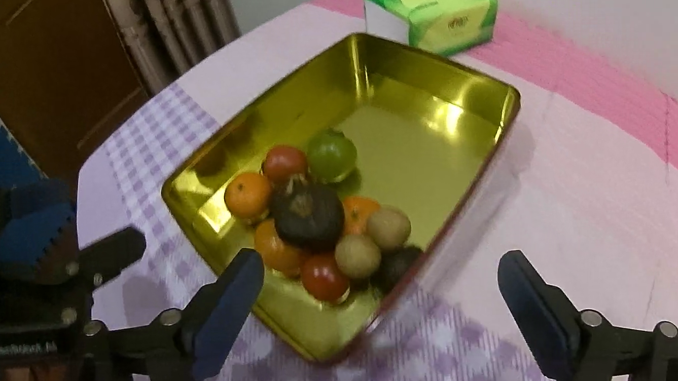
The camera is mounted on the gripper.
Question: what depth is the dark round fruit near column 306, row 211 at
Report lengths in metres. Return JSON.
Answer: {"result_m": 0.168}

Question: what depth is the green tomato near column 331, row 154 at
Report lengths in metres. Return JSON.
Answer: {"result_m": 0.221}

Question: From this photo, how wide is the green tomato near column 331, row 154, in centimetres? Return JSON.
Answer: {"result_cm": 3.6}

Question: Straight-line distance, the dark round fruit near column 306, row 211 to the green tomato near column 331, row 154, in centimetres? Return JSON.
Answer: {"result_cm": 6.3}

